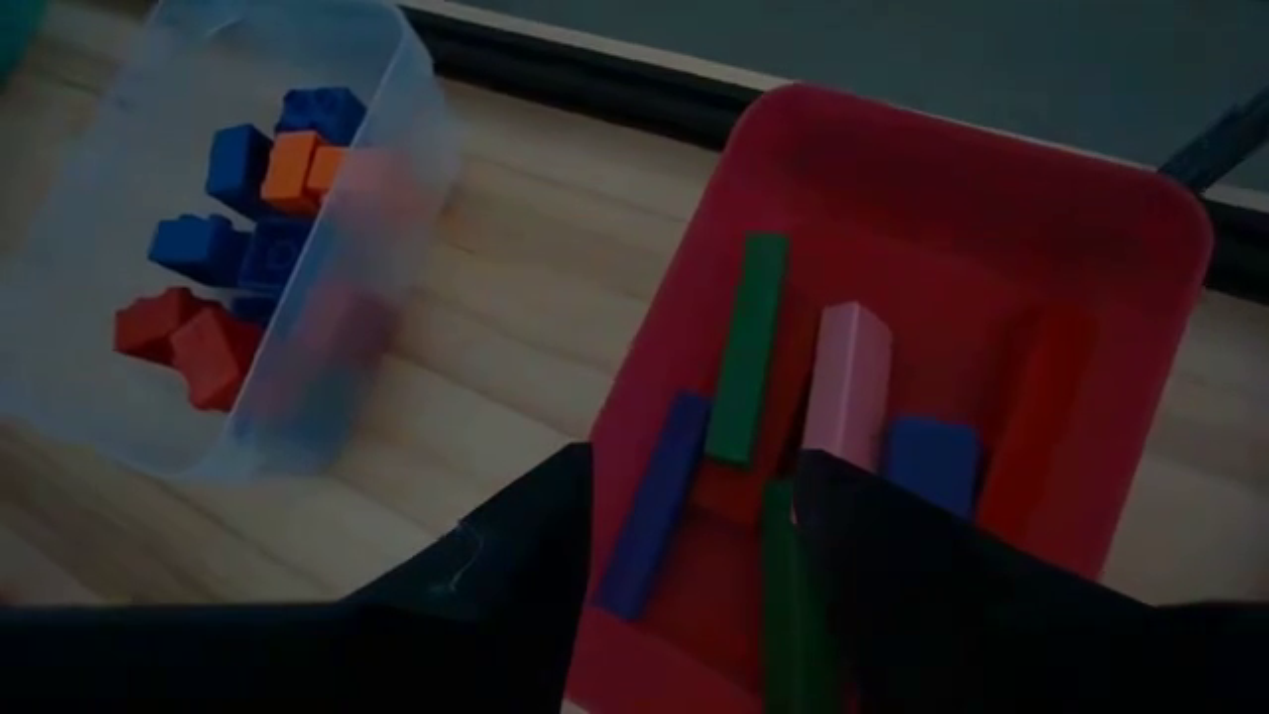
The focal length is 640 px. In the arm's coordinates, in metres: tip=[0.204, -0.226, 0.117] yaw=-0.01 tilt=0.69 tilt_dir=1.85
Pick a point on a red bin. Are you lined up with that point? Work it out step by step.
Red bin: pixel (1111, 258)
Spot straight below the gripper: (751, 510)
Gap right in the picture ≈ 0.110 m
Gap up in the picture ≈ 0.069 m
Picture right, in the arm's axes = (cos(yaw), sin(yaw)) = (cos(-0.01), sin(-0.01)) = (1.000, -0.010)
Picture up, in the arm's axes = (-sin(yaw), cos(yaw)) = (0.010, 1.000)
Move = gap right × picture right + gap up × picture up = 0.110 × (1.000, -0.010) + 0.069 × (0.010, 1.000) = (0.111, 0.068) m
Target = tip + move = (0.204, -0.226) + (0.111, 0.068) = (0.315, -0.158) m
Length of the move = √(0.111² + 0.068²) = 0.130 m
Lined up (within 0.02 m)? 0.130 ≥ 0.02, so no
